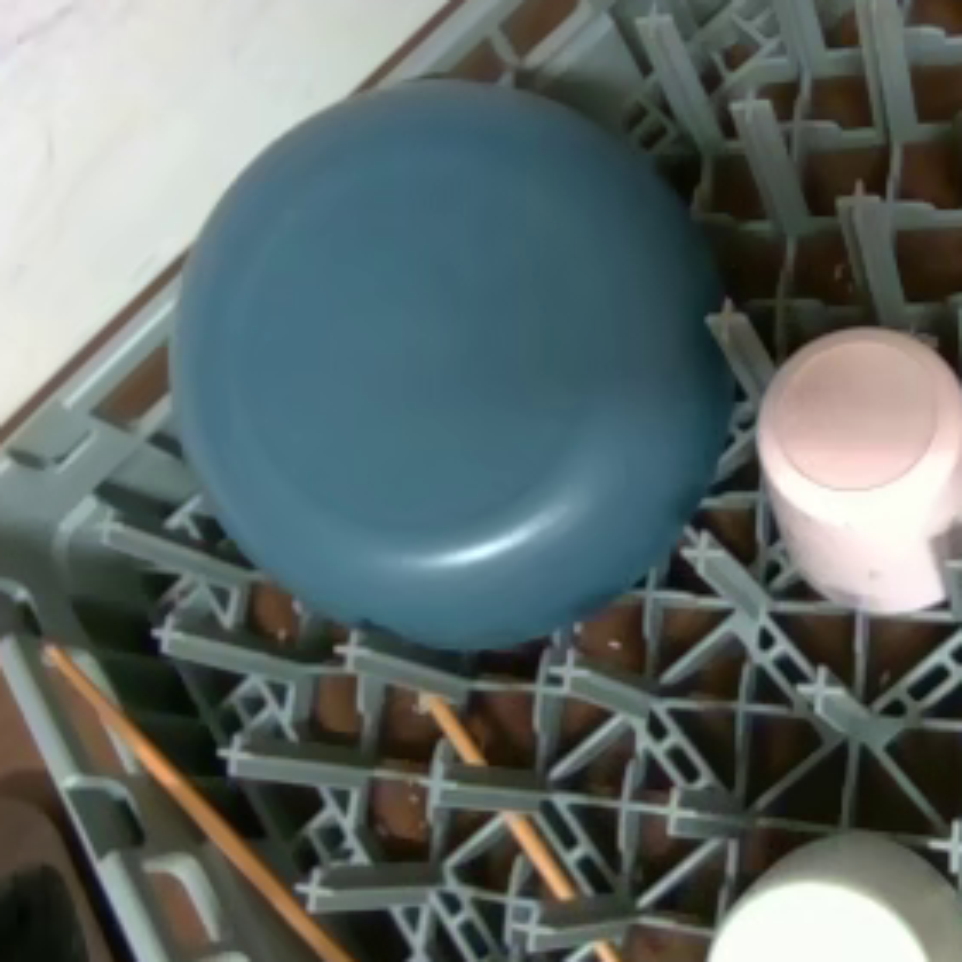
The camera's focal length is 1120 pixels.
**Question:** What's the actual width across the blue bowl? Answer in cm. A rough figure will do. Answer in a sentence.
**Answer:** The blue bowl has a width of 18cm.

